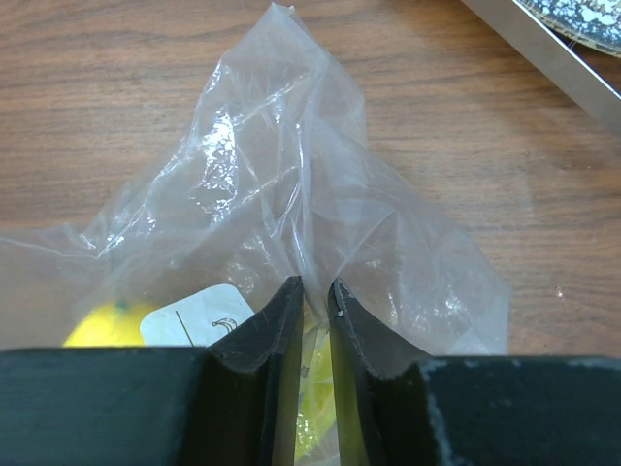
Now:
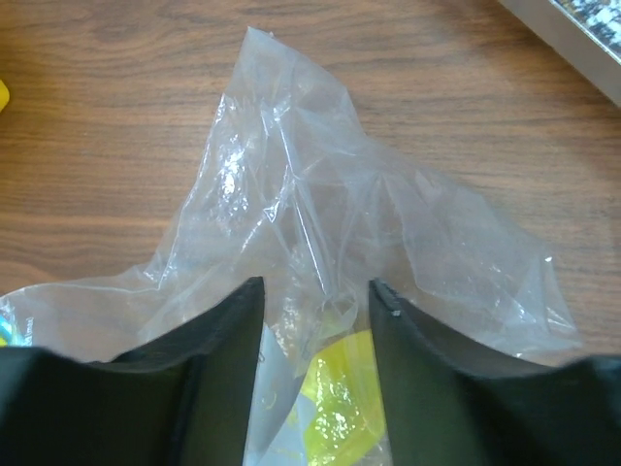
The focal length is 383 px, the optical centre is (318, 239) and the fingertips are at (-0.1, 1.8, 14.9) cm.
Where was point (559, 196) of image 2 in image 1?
[478, 155]
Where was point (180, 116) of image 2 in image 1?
[65, 98]
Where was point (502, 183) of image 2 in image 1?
[422, 146]
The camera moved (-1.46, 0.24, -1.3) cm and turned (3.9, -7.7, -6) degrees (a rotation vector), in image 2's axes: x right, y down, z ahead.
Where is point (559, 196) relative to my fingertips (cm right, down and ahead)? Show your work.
In image 1: (478, 155)
Lens distortion: small, but the point shifts too little to triangulate reliably
Depth by eye ≈ 19.9 cm
Right of the camera ≈ 12.7 cm
Down from the camera ≈ -2.2 cm
Offset = (right, down, depth) - fingertips = (12.7, -2.2, 19.9) - (-0.1, 1.8, 14.9) = (12.8, -4.0, 5.0) cm
Between the fingers? no
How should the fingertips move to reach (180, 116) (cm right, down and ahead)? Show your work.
In image 1: (65, 98)
Lens distortion: small, but the point shifts too little to triangulate reliably
Depth by eye ≈ 24.5 cm
Right of the camera = (x - centre x) × depth / focal length = (180 - 318) × 24.5 / 383 = -8.8 cm
Down from the camera = (y - centre y) × depth / focal length = (116 - 239) × 24.5 / 383 = -7.9 cm
Offset = (right, down, depth) - fingertips = (-8.8, -7.9, 24.5) - (-0.1, 1.8, 14.9) = (-8.7, -9.7, 9.6) cm
Between the fingers? no
